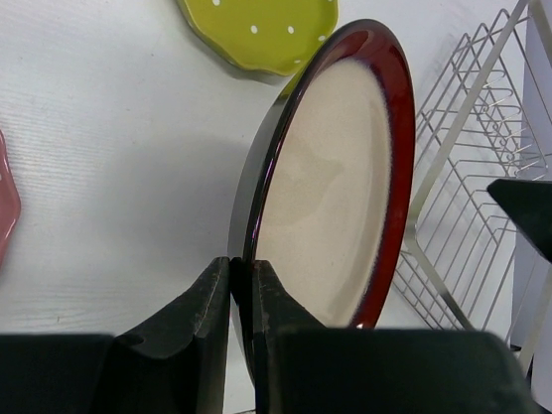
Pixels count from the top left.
As far as I can tell, point <444, 217> is 57.3 cm from the camera.
Point <249, 166> and point <327, 105> are 7.5 cm apart.
Comparing point <349, 216> with point <327, 105>, the object at greater depth is point <349, 216>.
The distance from the camera to point <92, 236> minus the distance to point <249, 166> comes out to 14.7 cm.
Between point <444, 217> and point <92, 236>, the distance is 47.7 cm.
distance from point <349, 216> to point <173, 3> is roughly 24.3 cm
